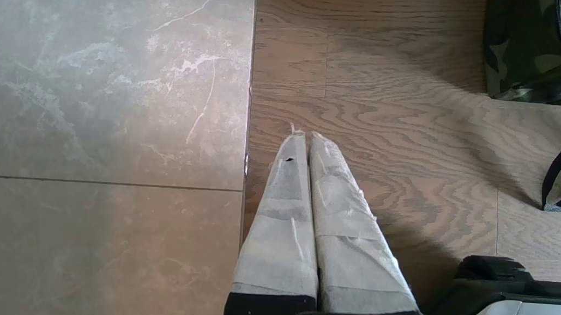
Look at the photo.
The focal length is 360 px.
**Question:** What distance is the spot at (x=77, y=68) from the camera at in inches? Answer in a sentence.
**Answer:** It's 23 inches away.

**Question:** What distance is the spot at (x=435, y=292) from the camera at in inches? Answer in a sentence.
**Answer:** It's 24 inches away.

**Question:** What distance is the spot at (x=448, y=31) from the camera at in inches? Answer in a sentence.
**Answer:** It's 25 inches away.

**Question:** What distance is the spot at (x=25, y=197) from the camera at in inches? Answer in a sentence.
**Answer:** It's 22 inches away.

